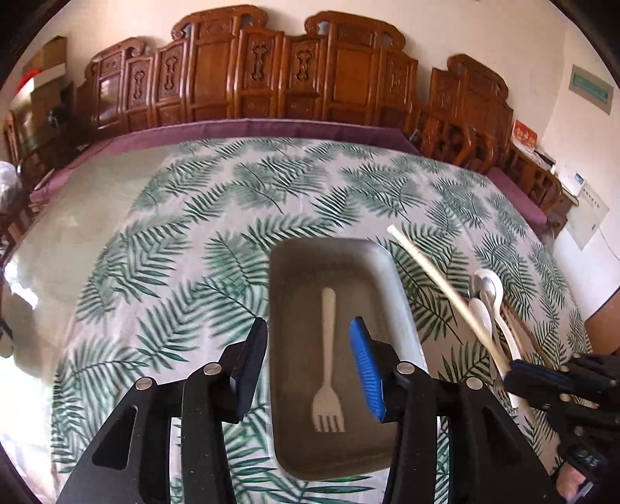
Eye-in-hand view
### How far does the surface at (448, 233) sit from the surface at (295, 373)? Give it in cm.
33.6 centimeters.

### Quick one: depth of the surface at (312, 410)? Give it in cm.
17.7 centimeters.

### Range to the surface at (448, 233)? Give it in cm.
36.1 centimeters.

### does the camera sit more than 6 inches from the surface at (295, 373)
Yes.

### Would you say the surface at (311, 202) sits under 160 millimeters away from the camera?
No.

